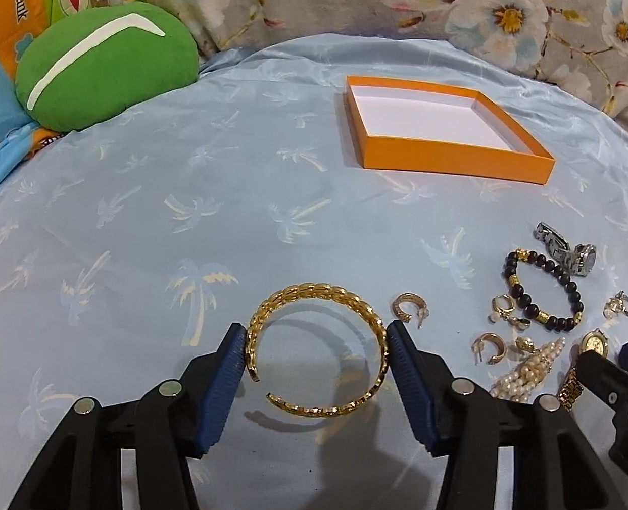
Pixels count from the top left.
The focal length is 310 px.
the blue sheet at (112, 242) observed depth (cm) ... 19.2
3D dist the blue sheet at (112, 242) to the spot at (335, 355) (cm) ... 17.3
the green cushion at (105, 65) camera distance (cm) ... 34.4
